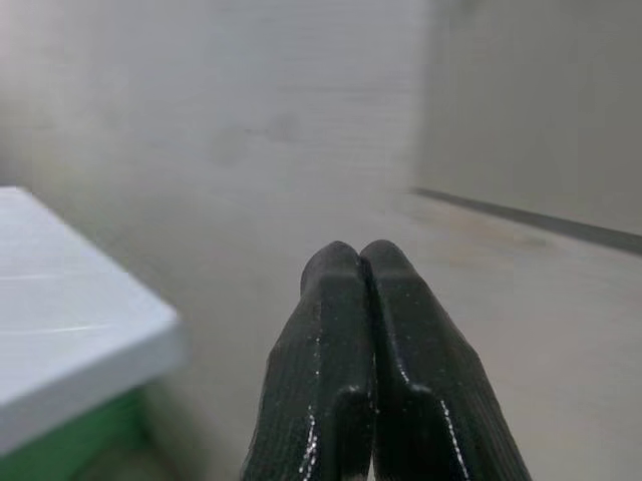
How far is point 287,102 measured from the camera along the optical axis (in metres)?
0.36

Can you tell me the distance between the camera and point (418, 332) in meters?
0.06

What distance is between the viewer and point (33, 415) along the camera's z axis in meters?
0.28

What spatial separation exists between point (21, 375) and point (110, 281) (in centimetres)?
13.9

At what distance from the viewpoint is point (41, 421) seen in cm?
28.4

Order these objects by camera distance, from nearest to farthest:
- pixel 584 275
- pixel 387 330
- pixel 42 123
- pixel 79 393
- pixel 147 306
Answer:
pixel 387 330 → pixel 584 275 → pixel 79 393 → pixel 147 306 → pixel 42 123

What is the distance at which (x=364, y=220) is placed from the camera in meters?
0.33

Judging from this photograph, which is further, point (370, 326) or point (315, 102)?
point (315, 102)

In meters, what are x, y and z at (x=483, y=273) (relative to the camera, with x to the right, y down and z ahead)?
(0.109, 0.023, 0.269)

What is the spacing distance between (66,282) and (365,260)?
0.44 metres

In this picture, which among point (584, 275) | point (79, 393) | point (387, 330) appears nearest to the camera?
point (387, 330)

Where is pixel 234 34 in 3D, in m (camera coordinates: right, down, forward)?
(-0.078, -0.191, 0.378)

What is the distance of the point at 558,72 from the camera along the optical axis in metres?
0.20

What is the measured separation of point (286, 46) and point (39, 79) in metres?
0.81

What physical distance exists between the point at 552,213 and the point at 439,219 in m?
0.07

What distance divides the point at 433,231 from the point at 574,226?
3.47 inches

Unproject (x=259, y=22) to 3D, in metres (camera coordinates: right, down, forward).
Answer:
(-0.051, -0.188, 0.352)

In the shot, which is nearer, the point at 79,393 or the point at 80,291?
the point at 79,393

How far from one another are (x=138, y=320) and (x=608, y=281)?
0.34m

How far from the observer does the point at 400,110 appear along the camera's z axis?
0.28m

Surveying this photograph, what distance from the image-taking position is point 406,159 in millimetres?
285

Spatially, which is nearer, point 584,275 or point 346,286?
point 346,286

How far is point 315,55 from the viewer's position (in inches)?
12.54
